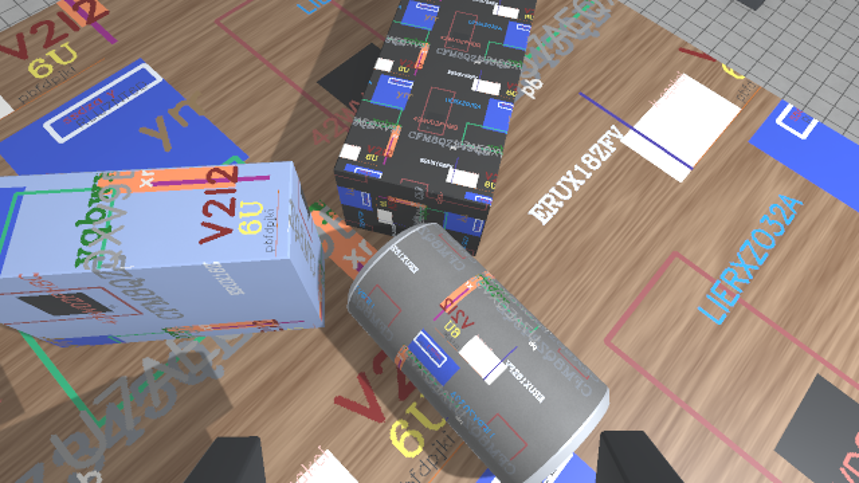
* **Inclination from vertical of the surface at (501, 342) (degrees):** 85
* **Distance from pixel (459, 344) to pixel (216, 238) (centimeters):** 11.0
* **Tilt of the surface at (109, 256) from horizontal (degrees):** 0
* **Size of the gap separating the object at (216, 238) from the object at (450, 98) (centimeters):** 2.2
